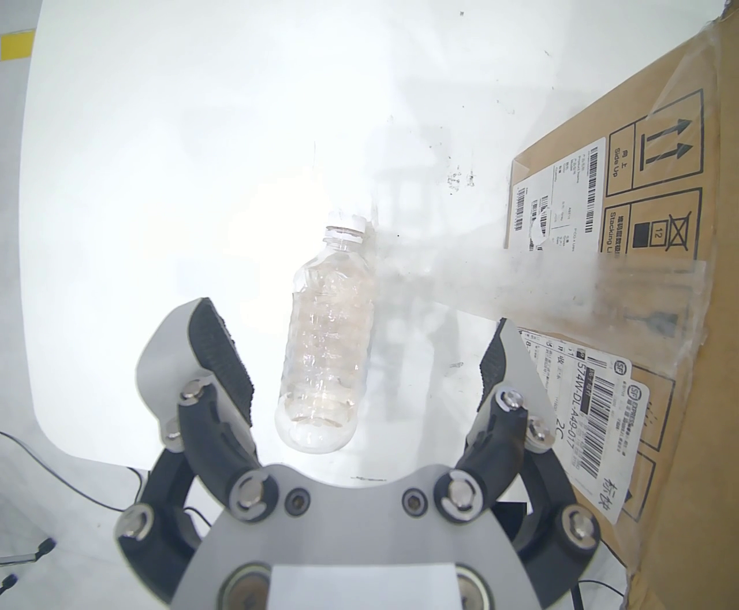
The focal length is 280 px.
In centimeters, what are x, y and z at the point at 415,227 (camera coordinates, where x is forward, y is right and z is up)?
(23.8, 4.8, 6.9)

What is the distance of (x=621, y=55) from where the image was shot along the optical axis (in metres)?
0.22

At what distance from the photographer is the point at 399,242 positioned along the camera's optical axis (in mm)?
240

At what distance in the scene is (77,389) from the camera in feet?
0.84

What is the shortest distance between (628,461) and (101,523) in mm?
1604

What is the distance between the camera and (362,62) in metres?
0.22

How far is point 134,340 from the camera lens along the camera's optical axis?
25.0 cm

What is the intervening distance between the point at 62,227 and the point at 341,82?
0.28 meters

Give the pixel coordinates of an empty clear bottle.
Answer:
[331, 289]

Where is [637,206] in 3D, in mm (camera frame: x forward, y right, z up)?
(117, 127, 46)

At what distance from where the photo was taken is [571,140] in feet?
0.52

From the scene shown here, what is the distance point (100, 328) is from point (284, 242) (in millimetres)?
195

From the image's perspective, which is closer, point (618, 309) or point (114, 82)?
point (618, 309)

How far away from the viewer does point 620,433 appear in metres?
0.12

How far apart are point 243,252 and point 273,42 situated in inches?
6.91

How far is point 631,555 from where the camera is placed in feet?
0.36

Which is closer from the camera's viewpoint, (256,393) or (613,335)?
(613,335)
